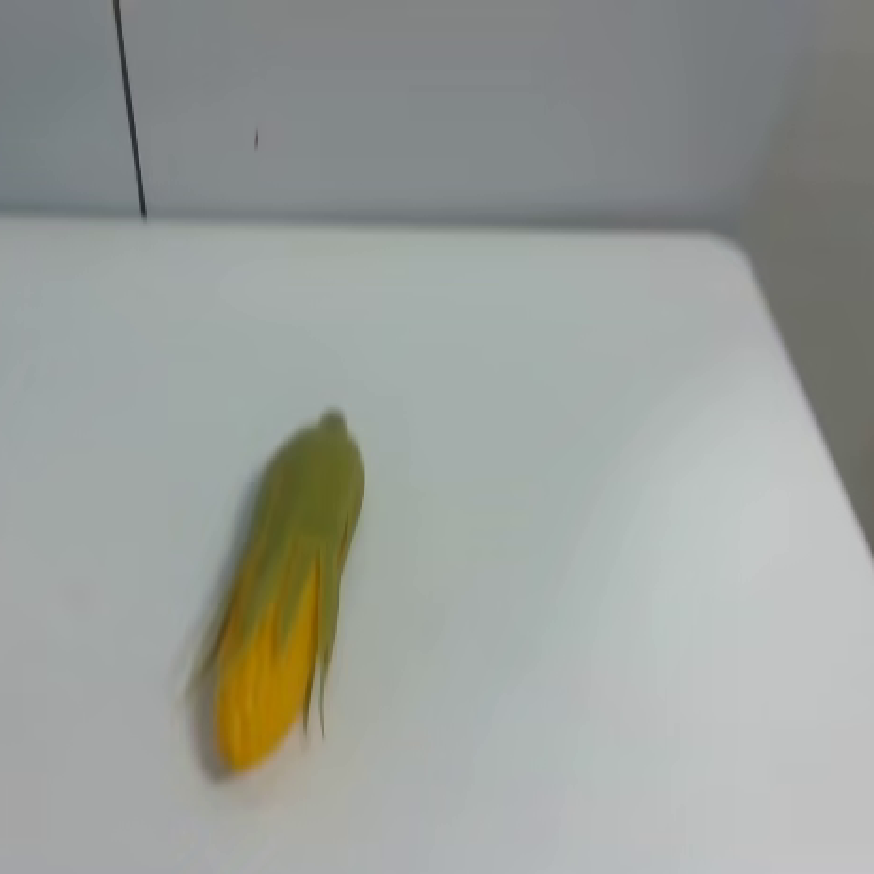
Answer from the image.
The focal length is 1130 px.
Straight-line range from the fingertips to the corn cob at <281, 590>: 37.0 centimetres.
